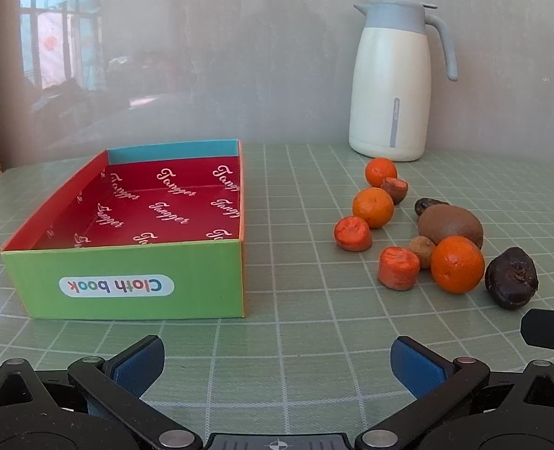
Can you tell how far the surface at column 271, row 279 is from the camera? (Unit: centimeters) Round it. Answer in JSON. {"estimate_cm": 25}
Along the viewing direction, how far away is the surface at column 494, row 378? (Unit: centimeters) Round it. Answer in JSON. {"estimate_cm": 8}
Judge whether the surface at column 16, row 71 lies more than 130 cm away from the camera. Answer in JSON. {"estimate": false}
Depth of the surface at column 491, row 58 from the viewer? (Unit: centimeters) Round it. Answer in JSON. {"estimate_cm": 54}
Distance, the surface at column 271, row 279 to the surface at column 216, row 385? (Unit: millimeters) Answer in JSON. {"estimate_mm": 101}
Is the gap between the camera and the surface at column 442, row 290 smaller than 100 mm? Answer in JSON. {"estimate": false}
